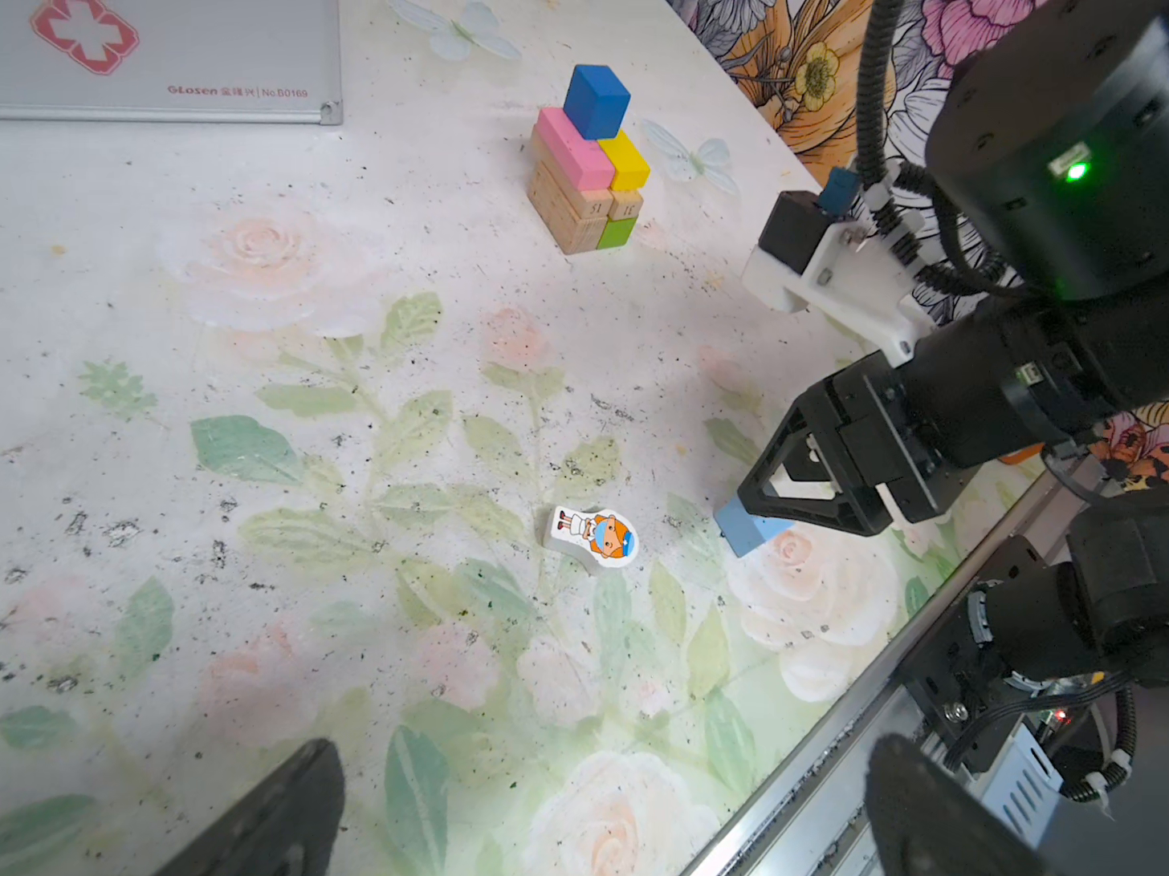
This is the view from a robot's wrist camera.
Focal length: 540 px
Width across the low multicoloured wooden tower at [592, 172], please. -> about 0.080 meters
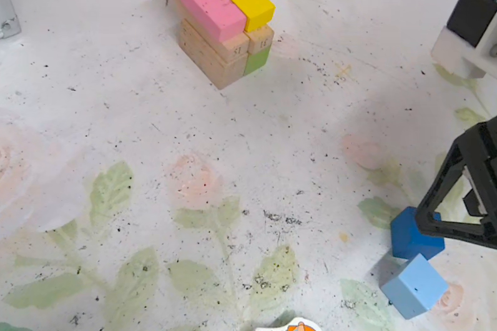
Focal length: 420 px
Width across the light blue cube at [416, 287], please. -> about 0.040 meters
